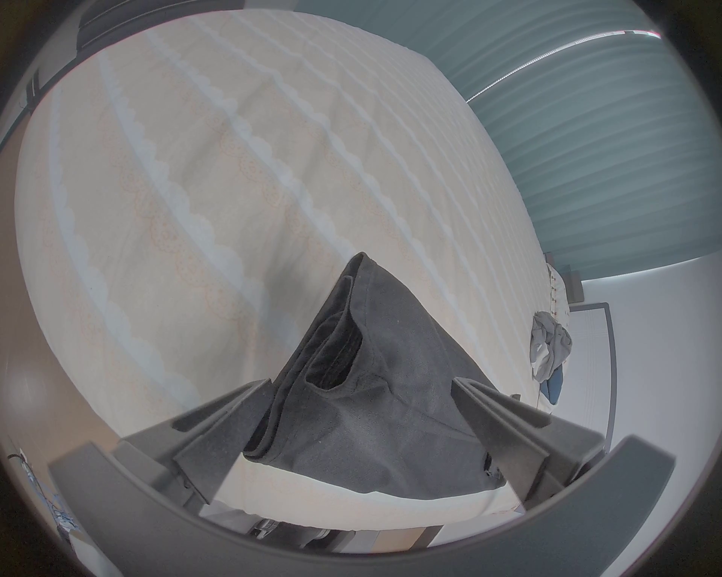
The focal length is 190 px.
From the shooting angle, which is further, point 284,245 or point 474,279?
point 474,279

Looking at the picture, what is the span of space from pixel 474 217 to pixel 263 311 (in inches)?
14.81

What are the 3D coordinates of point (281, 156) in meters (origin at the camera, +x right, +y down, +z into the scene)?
(-0.065, -0.111, 0.137)

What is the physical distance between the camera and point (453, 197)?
11.18 inches

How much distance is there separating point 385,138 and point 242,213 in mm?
207

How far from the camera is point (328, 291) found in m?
0.148

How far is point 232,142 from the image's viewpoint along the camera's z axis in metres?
0.114

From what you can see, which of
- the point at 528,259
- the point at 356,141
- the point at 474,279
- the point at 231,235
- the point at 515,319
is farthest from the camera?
the point at 528,259

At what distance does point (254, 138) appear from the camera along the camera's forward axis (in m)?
0.124

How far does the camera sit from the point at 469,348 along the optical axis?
0.248 metres

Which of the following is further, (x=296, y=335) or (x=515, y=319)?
(x=515, y=319)

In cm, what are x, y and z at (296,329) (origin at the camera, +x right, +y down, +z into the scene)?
(-4.3, 2.8, 13.0)

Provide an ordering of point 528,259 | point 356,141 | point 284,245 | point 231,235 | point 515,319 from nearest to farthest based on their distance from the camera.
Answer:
point 231,235, point 284,245, point 356,141, point 515,319, point 528,259

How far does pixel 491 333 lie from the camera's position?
299 millimetres

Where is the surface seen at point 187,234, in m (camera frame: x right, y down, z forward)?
(-0.108, -0.034, 0.095)

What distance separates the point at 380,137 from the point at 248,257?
0.218m

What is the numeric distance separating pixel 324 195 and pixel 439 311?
17.4cm

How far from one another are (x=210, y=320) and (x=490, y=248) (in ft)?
1.459

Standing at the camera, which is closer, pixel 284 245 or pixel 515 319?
pixel 284 245

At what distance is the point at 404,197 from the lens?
0.212 metres

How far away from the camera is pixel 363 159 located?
18.6cm

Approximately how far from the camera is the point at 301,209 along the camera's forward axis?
0.469 feet

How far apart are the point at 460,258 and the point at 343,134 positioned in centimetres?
22.3
